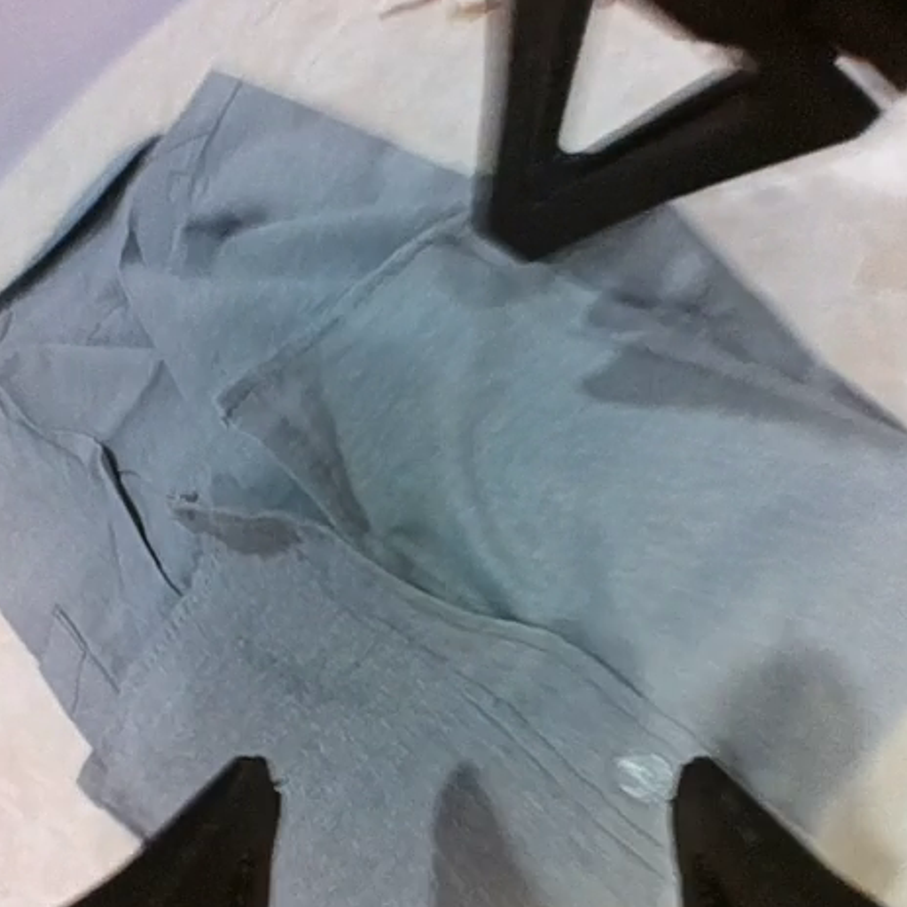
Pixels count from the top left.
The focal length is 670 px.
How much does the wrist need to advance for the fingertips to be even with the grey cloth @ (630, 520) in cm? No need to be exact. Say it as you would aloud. Ten centimetres
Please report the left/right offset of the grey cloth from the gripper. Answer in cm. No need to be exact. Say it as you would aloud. Five centimetres to the right
